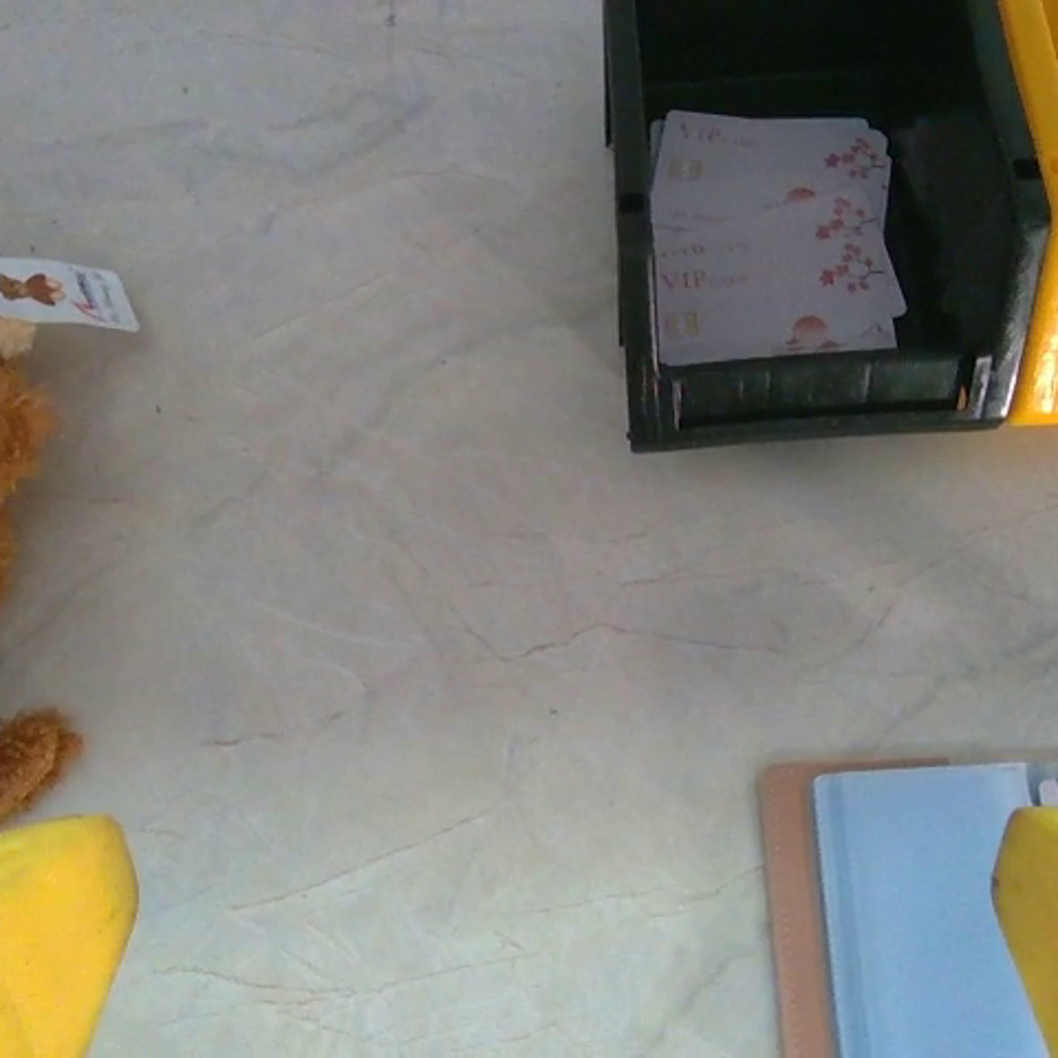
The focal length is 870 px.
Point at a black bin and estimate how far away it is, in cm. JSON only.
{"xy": [922, 67], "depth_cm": 29.1}
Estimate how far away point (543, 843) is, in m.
0.28
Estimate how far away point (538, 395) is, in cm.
32.1
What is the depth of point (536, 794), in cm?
28.0
